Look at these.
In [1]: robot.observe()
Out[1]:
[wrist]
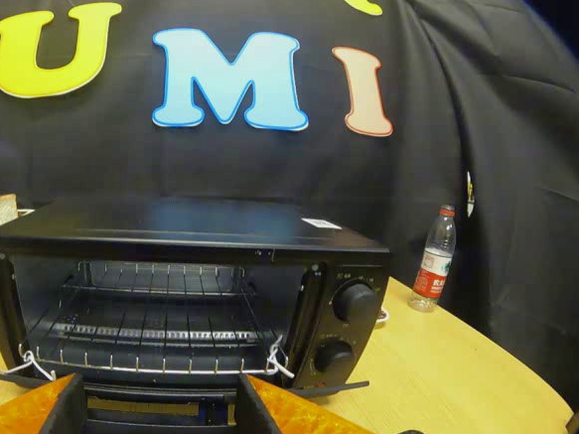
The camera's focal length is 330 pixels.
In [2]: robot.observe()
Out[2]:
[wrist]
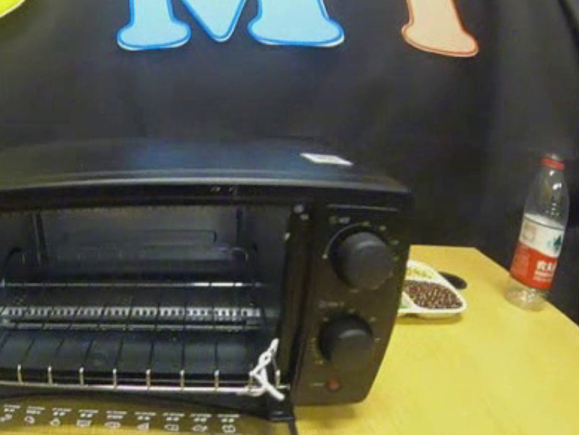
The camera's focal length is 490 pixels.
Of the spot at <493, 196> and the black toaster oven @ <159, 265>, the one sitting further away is the spot at <493, 196>.
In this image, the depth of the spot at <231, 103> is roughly 73.6 cm.
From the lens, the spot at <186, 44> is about 70.2 cm away.
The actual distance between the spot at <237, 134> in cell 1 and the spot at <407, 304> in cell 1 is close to 52.7 cm.
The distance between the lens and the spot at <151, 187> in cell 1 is 62.3 cm.
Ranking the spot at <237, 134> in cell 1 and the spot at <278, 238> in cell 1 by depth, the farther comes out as the spot at <237, 134> in cell 1.
